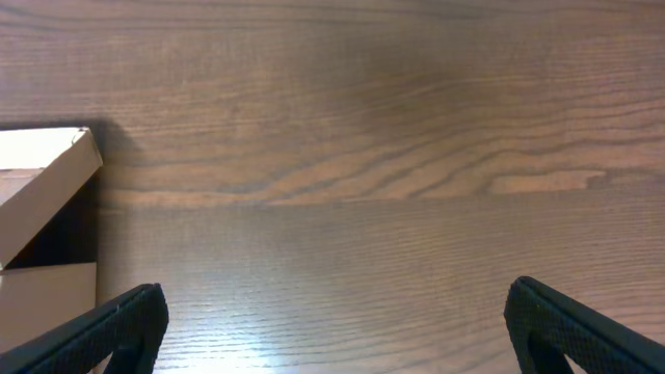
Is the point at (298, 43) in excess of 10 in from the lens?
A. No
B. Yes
B
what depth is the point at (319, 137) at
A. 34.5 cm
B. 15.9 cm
A
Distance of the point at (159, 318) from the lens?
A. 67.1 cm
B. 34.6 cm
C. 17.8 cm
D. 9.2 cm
D
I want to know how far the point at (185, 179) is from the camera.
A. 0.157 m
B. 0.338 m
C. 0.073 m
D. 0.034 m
B
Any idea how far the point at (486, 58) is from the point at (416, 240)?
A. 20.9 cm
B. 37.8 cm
A
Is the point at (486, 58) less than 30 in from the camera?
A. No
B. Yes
B
